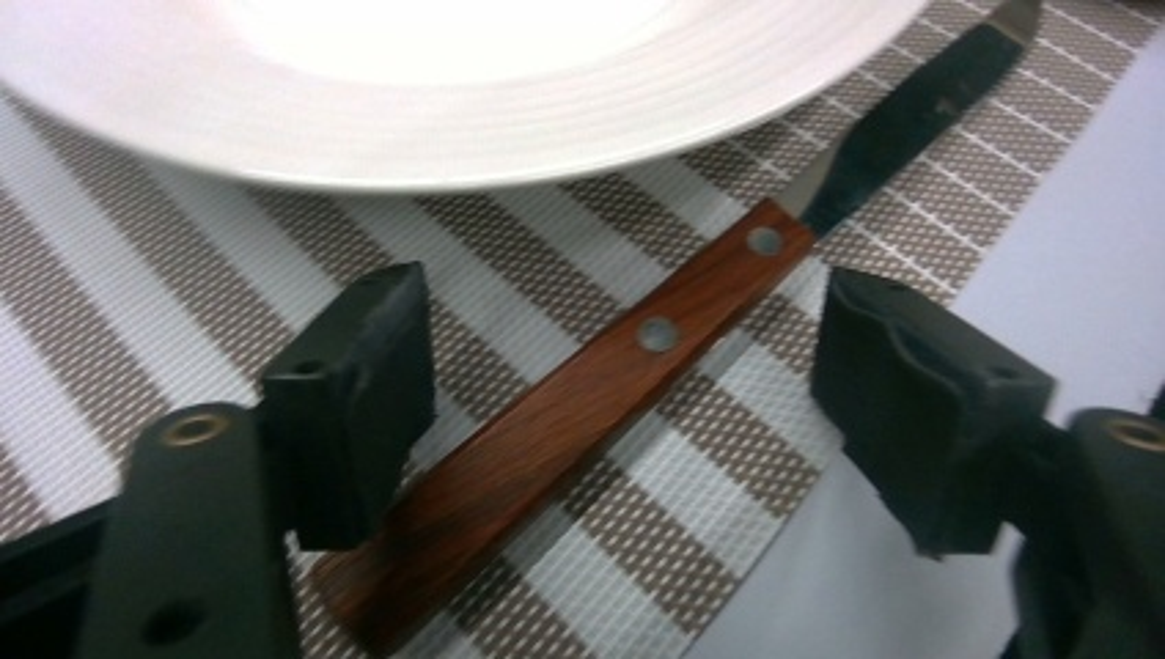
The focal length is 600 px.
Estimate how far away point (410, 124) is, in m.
0.09
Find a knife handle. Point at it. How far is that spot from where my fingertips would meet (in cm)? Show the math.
Where the fingertips would meet: pixel (635, 340), depth ≈ 11.2 cm
Knife handle: pixel (391, 583), depth ≈ 8.1 cm
Forward = object depth − fingertip depth = 8.1 − 11.2 = -3.1 cm
Right of the fingertips ≈ -3.6 cm
Down from the fingertips ≈ 3.3 cm
Straight-line distance = √(forward² + right² + down²) = √((-3.1)² + (-3.6)² + 3.3²) = 5.8 cm
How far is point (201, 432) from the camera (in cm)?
6.6
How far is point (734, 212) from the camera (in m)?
0.12
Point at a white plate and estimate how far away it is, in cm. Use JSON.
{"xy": [328, 94], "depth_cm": 10.2}
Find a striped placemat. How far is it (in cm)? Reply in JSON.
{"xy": [171, 267], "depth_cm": 11.8}
